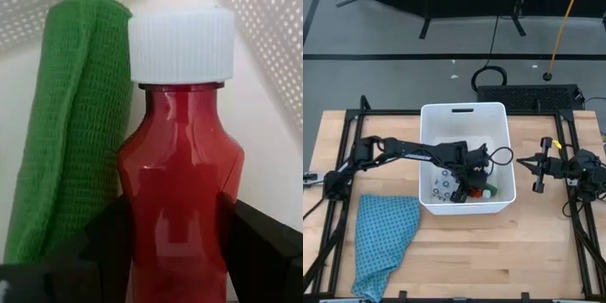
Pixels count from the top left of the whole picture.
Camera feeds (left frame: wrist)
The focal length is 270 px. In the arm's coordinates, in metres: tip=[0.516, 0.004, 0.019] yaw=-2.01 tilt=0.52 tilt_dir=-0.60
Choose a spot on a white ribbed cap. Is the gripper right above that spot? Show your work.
White ribbed cap: pixel (181, 47)
Going straight down, the gripper lands at: (171, 201)
Gap right in the picture ≈ -0.005 m (as if seen from straight overhead; perspective puts the point's pixel right of the landing spot)
Gap up in the picture ≈ 0.039 m
Picture right, in the arm's axes = (cos(yaw), sin(yaw)) = (cos(-2.01), sin(-2.01)) = (-0.425, -0.905)
Picture up, in the arm's axes = (-sin(yaw), cos(yaw)) = (0.905, -0.425)
Move = gap right · picture right + gap up · picture up = -0.005 · (-0.425, -0.905) + 0.039 · (0.905, -0.425) = (0.037, -0.012) m
Goal = tip + move = (0.516, 0.004) + (0.037, -0.012) = (0.553, -0.008) m
Length of the move = √(0.037² + (-0.012)²) = 0.039 m
Lined up (within 0.02 m)? 0.039 ≥ 0.02, so no
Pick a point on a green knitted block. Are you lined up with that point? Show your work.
Green knitted block: pixel (72, 136)
Going straight down, the gripper lands at: (171, 201)
Gap right in the picture ≈ -0.037 m
Gap up in the picture ≈ 0.023 m
Picture right, in the arm's axes = (cos(yaw), sin(yaw)) = (cos(-2.01), sin(-2.01)) = (-0.425, -0.905)
Picture up, in the arm's axes = (-sin(yaw), cos(yaw)) = (0.905, -0.425)
Move = gap right · picture right + gap up · picture up = -0.037 · (-0.425, -0.905) + 0.023 · (0.905, -0.425) = (0.037, 0.024) m
Goal = tip + move = (0.516, 0.004) + (0.037, 0.024) = (0.553, 0.028) m
Length of the move = √(0.037² + 0.024²) = 0.044 m
Lined up (within 0.02 m)? 0.044 ≥ 0.02, so no
